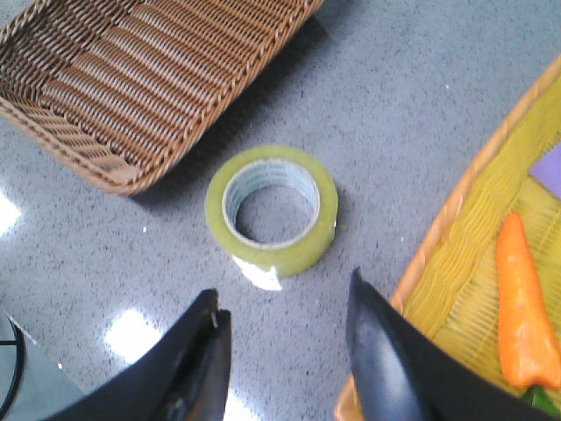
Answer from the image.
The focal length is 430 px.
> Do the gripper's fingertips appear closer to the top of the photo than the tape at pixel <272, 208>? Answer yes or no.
no
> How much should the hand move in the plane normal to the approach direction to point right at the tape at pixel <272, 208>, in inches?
left: 0.4 inches / down: 3.1 inches
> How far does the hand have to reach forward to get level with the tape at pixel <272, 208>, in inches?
11.1 inches
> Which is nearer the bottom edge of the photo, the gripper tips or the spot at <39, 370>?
the spot at <39, 370>
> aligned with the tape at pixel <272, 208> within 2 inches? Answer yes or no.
no
